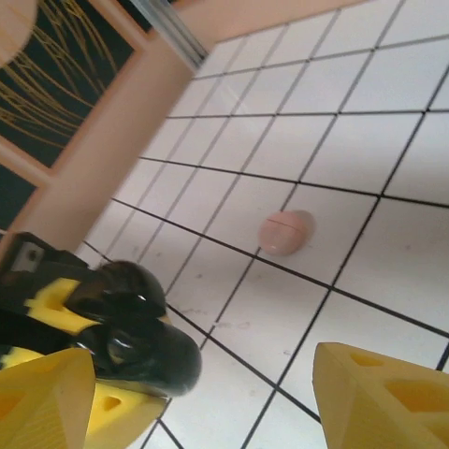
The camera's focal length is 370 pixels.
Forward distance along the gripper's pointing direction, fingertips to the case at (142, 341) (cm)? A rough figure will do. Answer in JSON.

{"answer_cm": 2}

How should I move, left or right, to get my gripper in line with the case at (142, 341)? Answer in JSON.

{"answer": "left"}

